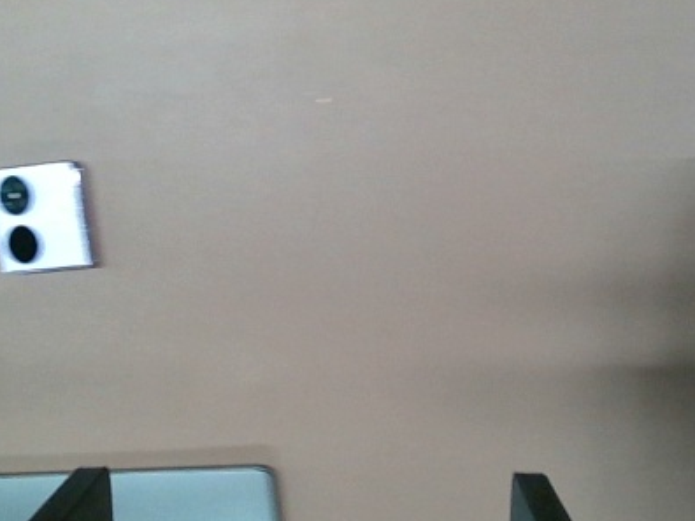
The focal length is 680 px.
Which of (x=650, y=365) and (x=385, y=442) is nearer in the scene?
(x=650, y=365)

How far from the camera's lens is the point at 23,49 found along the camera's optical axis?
21.19 inches

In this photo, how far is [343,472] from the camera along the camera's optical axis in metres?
0.560

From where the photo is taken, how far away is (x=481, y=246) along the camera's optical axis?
51.5 cm

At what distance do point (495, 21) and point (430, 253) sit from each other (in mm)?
177

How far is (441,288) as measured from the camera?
0.524m

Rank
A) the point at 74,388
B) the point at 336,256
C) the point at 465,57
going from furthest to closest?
the point at 74,388
the point at 336,256
the point at 465,57

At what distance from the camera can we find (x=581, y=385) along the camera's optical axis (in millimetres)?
522

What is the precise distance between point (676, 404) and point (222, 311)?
1.186ft

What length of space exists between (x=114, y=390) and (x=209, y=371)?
3.37 inches

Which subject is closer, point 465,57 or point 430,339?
point 465,57

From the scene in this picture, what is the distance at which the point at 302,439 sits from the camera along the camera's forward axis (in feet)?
1.838

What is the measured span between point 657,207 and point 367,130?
0.728ft

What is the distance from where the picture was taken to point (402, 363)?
53.8 centimetres

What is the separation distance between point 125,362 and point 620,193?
41.5cm

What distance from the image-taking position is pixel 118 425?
0.580 metres

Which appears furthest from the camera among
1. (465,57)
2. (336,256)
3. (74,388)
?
(74,388)

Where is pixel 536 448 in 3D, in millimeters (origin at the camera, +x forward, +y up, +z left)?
(535, -148, -149)

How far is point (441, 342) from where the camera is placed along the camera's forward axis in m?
0.531

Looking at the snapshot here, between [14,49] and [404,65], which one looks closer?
[404,65]

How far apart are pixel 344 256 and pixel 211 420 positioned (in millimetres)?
179

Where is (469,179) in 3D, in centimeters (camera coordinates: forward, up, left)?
(50.8, 6.1, -9.2)

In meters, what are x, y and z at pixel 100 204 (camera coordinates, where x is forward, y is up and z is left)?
(0.550, 0.045, 0.199)
